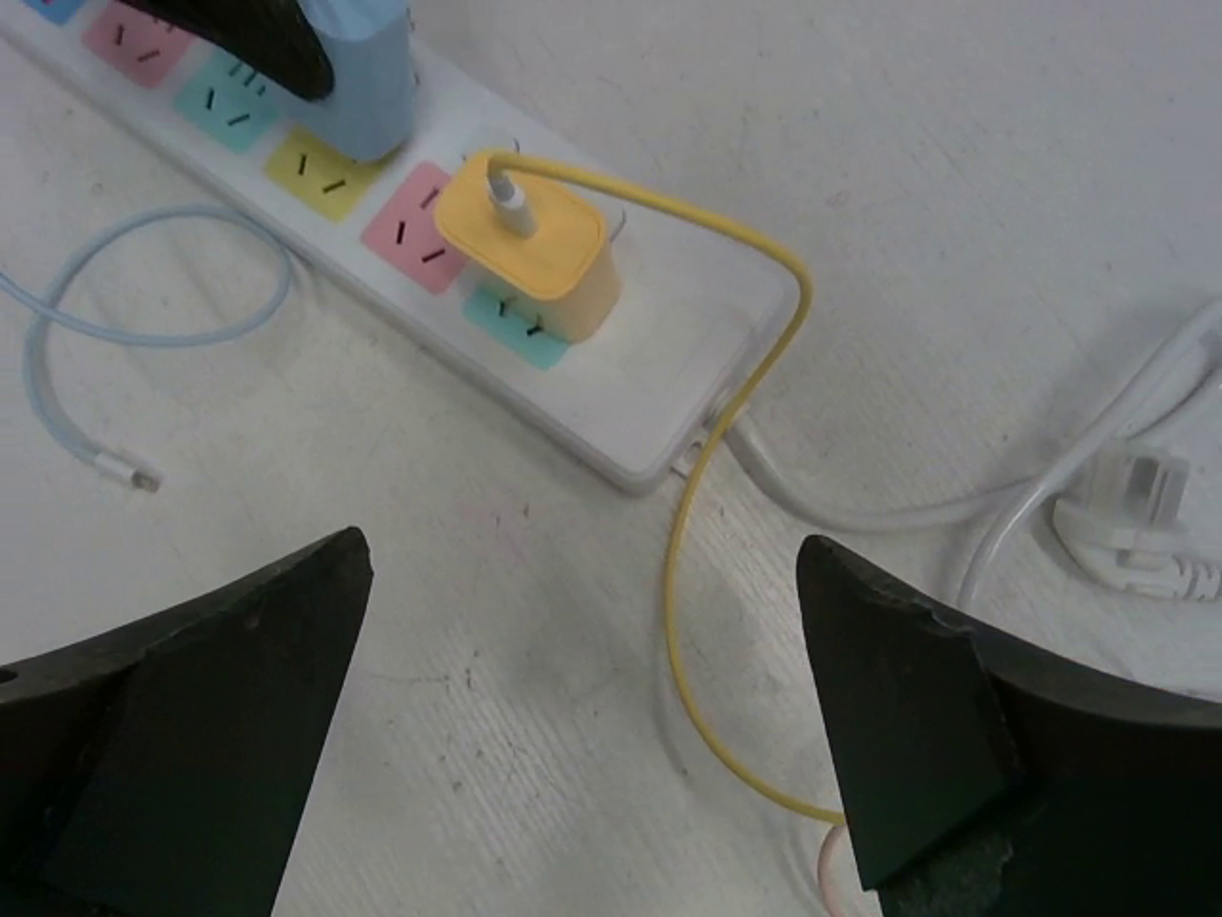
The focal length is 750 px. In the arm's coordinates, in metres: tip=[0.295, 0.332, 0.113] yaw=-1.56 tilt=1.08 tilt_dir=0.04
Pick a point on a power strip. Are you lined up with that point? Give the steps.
Power strip: pixel (631, 411)
Going straight down, the gripper lands at: (609, 576)
Error right in the image ≈ 0.008 m
Error up in the image ≈ 0.047 m
Image right, in the arm's axes = (cos(yaw), sin(yaw)) = (cos(-1.56), sin(-1.56)) = (0.011, -1.000)
Image up, in the arm's axes = (-sin(yaw), cos(yaw)) = (1.000, 0.011)
Move = error right × image right + error up × image up = 0.008 × (0.011, -1.000) + 0.047 × (1.000, 0.011) = (0.047, -0.007) m
Target = tip + move = (0.295, 0.332) + (0.047, -0.007) = (0.342, 0.325) m
Length of the move = √(0.047² + (-0.007)²) = 0.048 m
Lined up (within 0.02 m)? 0.048 ≥ 0.02, so no
